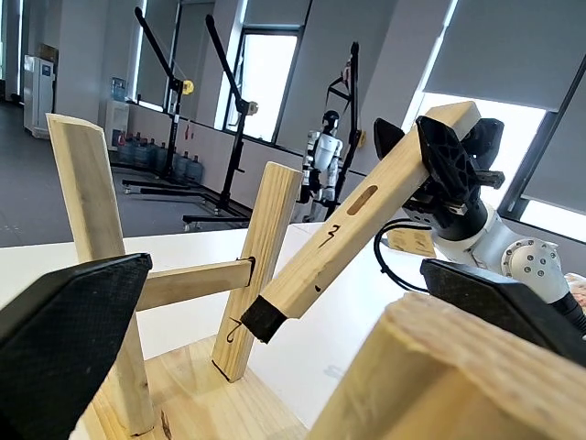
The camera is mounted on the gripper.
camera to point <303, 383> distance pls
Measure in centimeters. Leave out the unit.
33.5
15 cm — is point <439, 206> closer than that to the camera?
no
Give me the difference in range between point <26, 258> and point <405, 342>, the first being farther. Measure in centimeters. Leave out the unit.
35.3
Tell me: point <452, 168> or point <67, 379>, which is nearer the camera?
point <67, 379>
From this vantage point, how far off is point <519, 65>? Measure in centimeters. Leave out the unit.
201.1
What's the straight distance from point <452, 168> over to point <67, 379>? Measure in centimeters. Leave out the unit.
22.0
